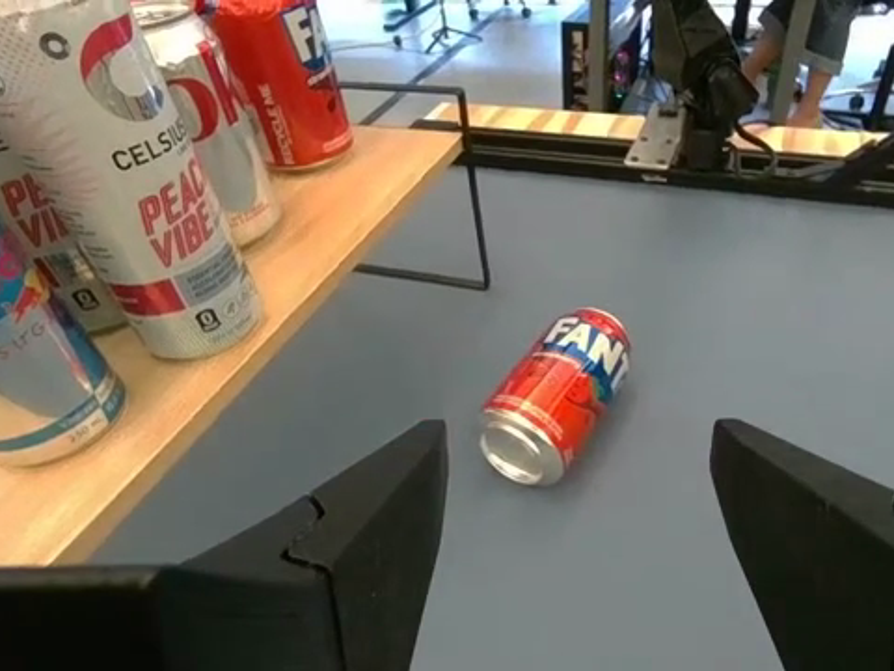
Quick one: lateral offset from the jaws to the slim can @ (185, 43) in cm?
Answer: 17.0cm to the left, more or less.
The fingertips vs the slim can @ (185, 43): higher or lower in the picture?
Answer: The fingertips are lower in the picture.
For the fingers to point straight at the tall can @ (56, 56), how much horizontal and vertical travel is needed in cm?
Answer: Approximately 15.6cm to the left and 7.5cm up.
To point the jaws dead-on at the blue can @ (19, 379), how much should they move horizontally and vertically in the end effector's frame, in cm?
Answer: It's 18.9cm to the left and 3.0cm down.
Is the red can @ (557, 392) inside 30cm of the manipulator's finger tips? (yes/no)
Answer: Yes
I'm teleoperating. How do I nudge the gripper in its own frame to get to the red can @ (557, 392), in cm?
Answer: You'd move 1.0cm to the right, 9.8cm down and 23.6cm forward.
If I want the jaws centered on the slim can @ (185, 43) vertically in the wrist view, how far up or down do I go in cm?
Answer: The slim can @ (185, 43) is 9.1cm up.
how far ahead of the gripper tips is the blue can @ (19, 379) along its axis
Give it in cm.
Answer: Close to 9.7cm.
